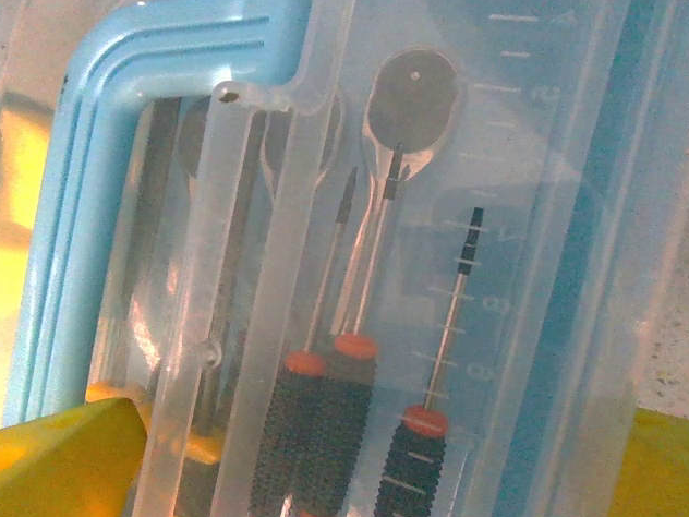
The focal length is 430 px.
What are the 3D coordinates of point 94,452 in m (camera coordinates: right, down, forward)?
(-0.046, 0.036, 0.077)

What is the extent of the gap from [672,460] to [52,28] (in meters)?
0.327

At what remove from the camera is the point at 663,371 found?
0.519ft

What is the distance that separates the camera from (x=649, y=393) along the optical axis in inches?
6.30

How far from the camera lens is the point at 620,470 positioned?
2.94 inches

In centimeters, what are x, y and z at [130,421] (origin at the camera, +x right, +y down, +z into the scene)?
(-4.5, 3.5, 8.9)

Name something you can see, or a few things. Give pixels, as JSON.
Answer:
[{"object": "lid", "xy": [431, 216]}]

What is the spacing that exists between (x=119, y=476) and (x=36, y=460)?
0.075 ft

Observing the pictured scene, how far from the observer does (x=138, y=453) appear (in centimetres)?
9.3

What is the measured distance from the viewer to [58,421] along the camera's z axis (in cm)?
7.9

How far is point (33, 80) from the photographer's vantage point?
0.812 feet

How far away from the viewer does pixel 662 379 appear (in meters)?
0.159

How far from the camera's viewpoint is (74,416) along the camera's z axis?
82 millimetres

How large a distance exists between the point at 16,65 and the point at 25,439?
0.269 meters
